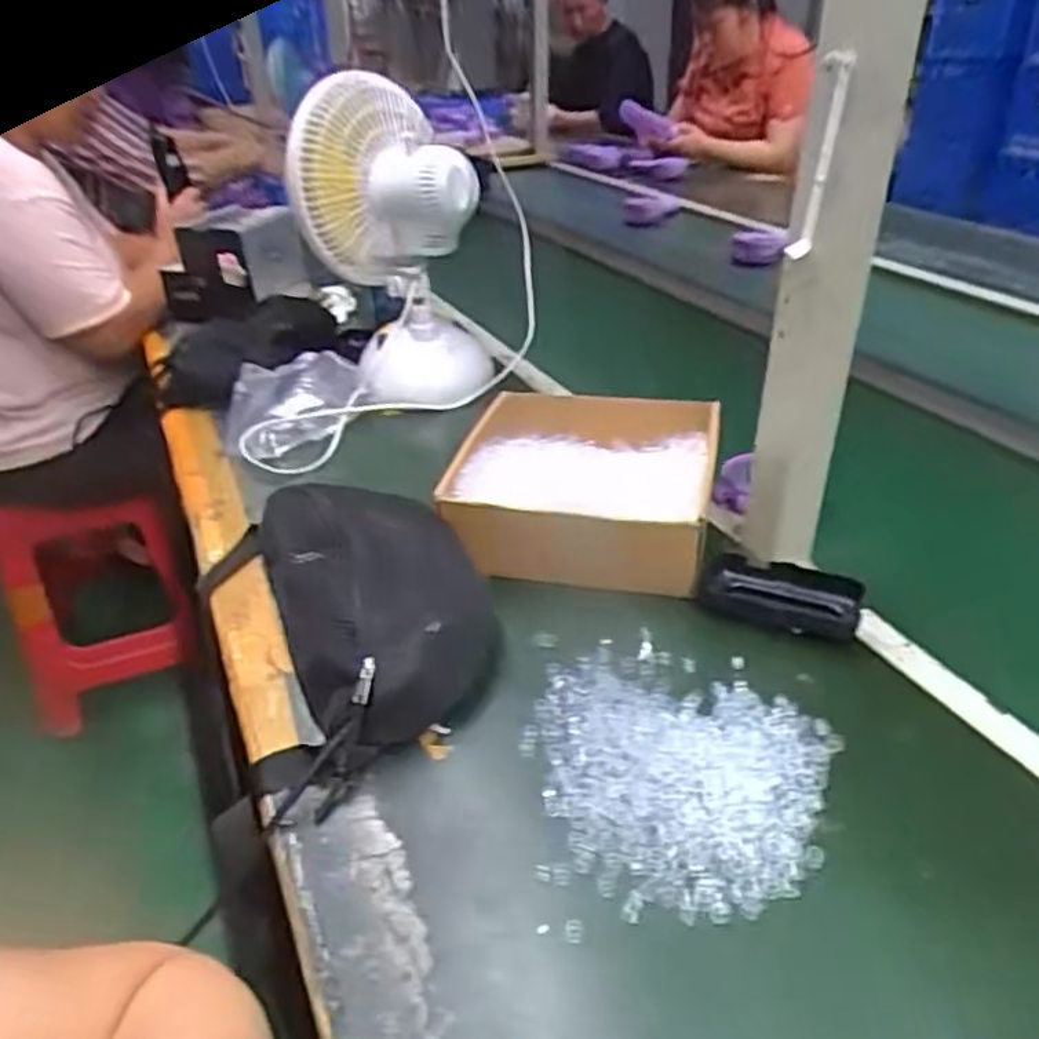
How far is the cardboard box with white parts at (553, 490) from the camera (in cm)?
69.1
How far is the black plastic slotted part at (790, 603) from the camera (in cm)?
59.9
